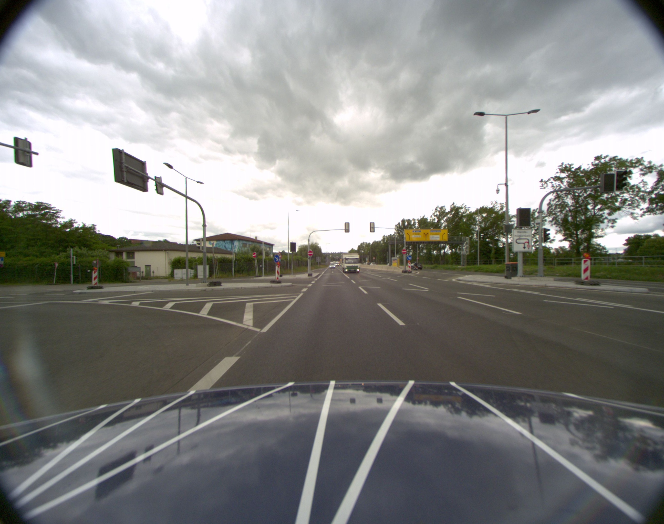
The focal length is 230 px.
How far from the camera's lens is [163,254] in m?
43.3

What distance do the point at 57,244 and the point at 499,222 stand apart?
78.8 metres

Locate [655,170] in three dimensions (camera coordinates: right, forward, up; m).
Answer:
(35.42, 25.61, 10.34)

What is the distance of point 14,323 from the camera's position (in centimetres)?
748

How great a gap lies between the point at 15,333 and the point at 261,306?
21.4ft

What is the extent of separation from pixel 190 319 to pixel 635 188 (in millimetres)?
44310

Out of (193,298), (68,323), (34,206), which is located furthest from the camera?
(34,206)

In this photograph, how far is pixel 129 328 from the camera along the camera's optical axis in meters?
6.59

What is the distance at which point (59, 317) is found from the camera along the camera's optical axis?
8.17 metres

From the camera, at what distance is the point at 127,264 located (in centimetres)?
3349

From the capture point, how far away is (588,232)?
3087cm

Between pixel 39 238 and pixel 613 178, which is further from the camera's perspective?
pixel 39 238

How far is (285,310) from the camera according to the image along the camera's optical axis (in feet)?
27.7

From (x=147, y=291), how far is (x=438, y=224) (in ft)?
210

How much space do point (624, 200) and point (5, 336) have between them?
51.9 metres

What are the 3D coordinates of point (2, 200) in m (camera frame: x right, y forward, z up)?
(-50.54, 35.68, 9.84)

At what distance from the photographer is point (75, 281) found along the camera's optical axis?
28.6 metres

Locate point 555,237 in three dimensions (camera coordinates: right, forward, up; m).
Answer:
(36.66, 38.44, 4.49)

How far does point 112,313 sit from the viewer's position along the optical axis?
28.6 ft

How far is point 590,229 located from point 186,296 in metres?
45.9

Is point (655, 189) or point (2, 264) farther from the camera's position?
point (2, 264)

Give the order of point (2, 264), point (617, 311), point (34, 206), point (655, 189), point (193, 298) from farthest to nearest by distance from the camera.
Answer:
point (34, 206) → point (2, 264) → point (655, 189) → point (193, 298) → point (617, 311)

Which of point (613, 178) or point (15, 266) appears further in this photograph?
point (15, 266)
